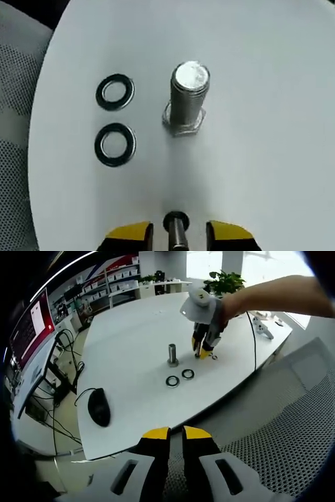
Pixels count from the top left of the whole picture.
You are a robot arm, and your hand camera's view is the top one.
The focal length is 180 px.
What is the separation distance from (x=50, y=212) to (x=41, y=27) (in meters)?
0.24

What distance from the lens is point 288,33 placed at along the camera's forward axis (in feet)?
0.59

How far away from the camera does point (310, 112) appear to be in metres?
0.15

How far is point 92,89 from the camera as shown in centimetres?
15.7

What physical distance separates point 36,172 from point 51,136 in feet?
0.13

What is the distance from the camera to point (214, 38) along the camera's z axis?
171 mm

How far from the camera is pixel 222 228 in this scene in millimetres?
81

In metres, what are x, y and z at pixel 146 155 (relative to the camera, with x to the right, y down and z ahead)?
(-0.017, 0.024, 0.137)

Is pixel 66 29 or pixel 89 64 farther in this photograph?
pixel 66 29

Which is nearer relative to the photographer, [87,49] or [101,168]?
[101,168]

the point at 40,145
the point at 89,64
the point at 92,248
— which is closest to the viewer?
the point at 92,248

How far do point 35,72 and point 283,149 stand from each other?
1.000 feet

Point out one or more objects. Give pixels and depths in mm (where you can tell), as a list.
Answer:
- threaded stud (188,95): 84 mm
- small dark bolt (179,237)
- white table (295,155): 134 mm

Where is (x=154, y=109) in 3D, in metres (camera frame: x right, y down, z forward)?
(-0.011, -0.013, 0.148)

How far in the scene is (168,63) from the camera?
162 millimetres

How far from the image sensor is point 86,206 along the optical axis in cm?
12.6

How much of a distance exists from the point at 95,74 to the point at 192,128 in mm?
109

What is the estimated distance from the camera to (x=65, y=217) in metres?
0.12
